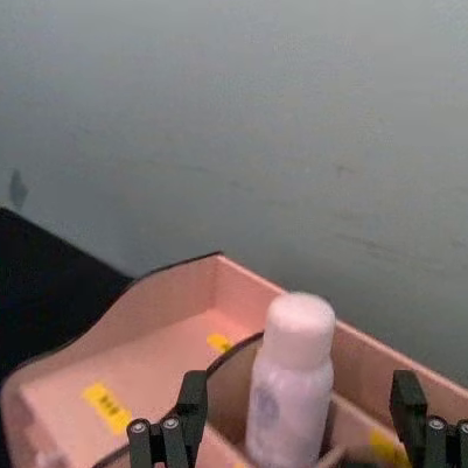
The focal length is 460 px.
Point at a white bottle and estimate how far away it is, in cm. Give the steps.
Pixel: (293, 368)
Edge pixels: (251, 380), (331, 390)
Size in pixels = √((331 − 251)² + (390 − 380)²) = 81 px
Physical size ≈ 4.2 cm
Distance from the camera = focal length × physical size / size in pixels = 460 × 4.2 / 81 = 23.9 cm
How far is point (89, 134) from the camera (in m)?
0.619
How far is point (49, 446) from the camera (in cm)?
30.1
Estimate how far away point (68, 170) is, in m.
0.677
